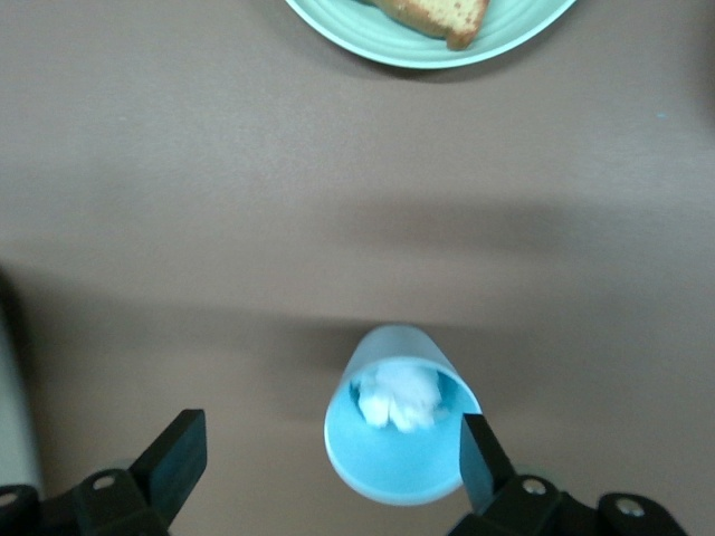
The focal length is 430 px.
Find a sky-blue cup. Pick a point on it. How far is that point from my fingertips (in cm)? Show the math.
Where the fingertips would meet: pixel (333, 436), depth ≈ 16.4 cm
Sky-blue cup: pixel (396, 468), depth ≈ 23.6 cm
Ahead = object depth - fingertip depth = 23.6 - 16.4 = 7.2 cm
Right of the fingertips ≈ 2.9 cm
Down from the fingertips ≈ 4.5 cm
Total distance = sqrt(ahead^2 + right^2 + down^2) = sqrt(7.2^2 + 2.9^2 + 4.5^2) = 9.0 cm
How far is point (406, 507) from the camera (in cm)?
31.3
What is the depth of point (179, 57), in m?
0.25
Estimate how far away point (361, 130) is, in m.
0.26
